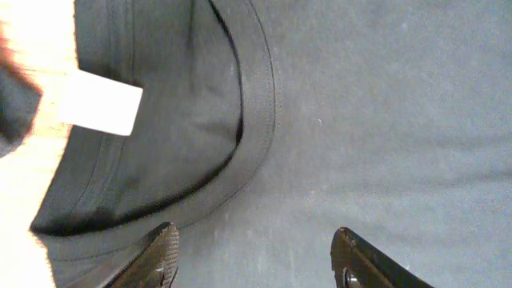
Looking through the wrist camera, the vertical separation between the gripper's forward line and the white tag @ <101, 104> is 3 centimetres up.
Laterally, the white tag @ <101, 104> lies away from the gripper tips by 9 centimetres to the left.
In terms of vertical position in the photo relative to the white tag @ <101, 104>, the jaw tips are further down.
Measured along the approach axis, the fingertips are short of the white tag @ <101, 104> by 8 centimetres.
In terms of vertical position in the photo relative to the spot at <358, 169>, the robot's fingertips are further down.
